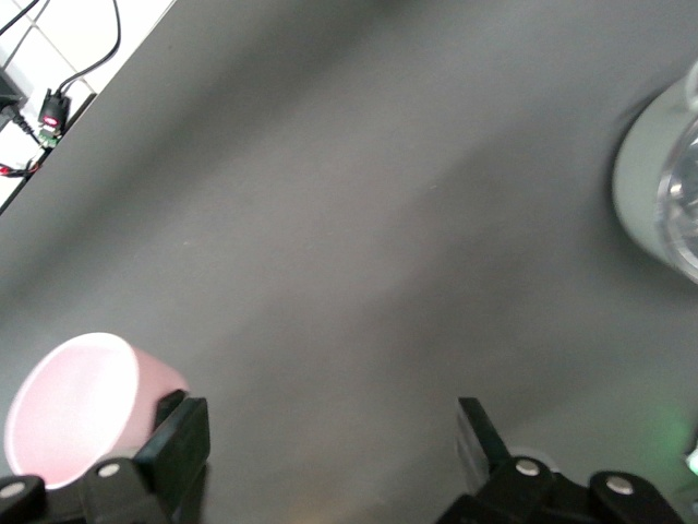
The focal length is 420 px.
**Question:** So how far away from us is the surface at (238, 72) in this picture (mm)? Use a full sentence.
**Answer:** The depth of the surface at (238, 72) is 575 mm.

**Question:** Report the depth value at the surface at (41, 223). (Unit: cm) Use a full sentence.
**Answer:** The estimated depth of the surface at (41, 223) from the camera is 72.4 cm.

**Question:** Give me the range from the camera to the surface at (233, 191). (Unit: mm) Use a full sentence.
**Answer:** In camera coordinates, the surface at (233, 191) has a depth of 637 mm.

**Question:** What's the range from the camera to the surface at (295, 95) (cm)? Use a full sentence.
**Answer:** The distance between the lens and the surface at (295, 95) is 57.0 cm.

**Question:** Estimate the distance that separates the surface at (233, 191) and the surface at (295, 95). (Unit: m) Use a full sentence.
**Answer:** The Euclidean distance from the surface at (233, 191) to the surface at (295, 95) measures 0.170 m.

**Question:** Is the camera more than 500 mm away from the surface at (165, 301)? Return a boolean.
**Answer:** True

